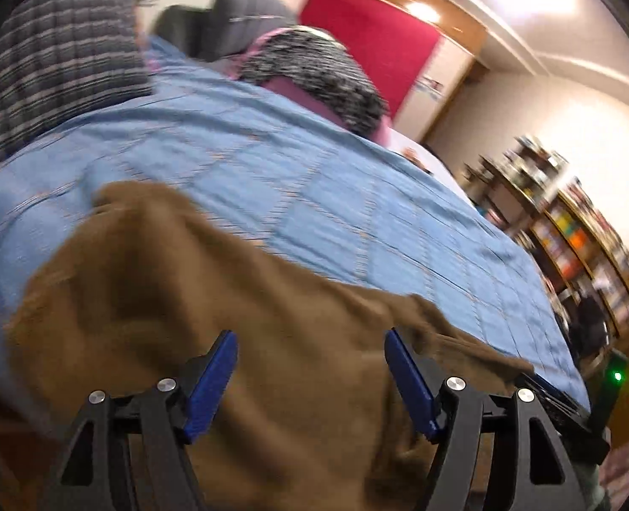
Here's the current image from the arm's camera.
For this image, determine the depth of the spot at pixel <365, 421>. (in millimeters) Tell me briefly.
Close to 170 mm.
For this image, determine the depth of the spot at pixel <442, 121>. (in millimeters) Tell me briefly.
Close to 5244 mm.
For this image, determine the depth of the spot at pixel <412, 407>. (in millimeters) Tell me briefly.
Close to 74 mm.
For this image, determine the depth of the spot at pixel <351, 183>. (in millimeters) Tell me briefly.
Close to 523 mm.
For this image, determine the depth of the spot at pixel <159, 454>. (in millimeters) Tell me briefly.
Close to 39 mm.
